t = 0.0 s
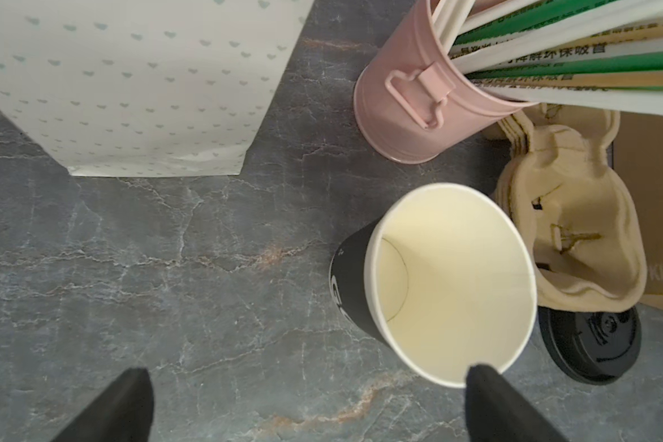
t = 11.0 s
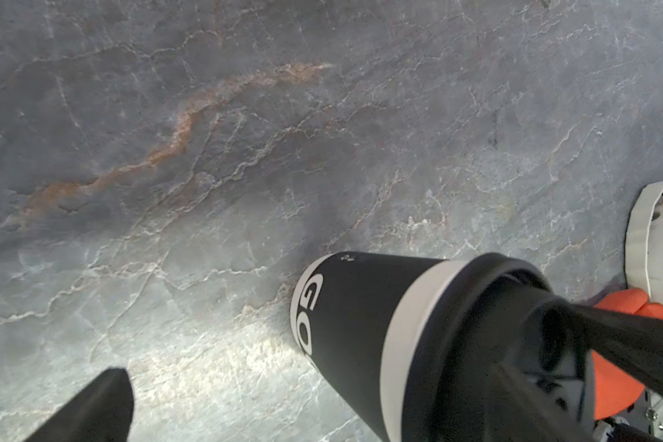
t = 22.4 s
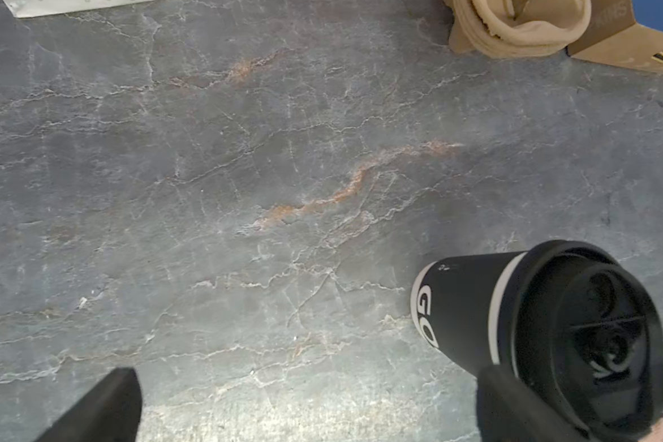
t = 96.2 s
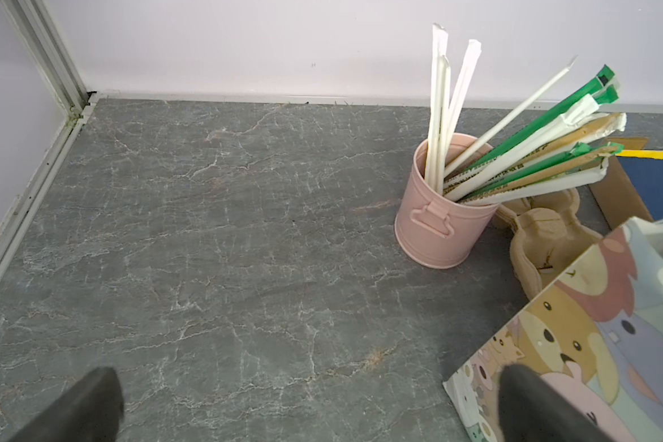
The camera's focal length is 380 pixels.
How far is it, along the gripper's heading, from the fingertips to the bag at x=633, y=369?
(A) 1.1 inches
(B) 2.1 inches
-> (B)
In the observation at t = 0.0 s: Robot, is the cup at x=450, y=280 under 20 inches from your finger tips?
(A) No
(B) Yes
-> (B)
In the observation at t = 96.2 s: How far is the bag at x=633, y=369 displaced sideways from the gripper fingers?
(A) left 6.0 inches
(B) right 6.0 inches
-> (B)
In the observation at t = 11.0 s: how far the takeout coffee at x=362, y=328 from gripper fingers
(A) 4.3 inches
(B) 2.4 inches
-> (B)
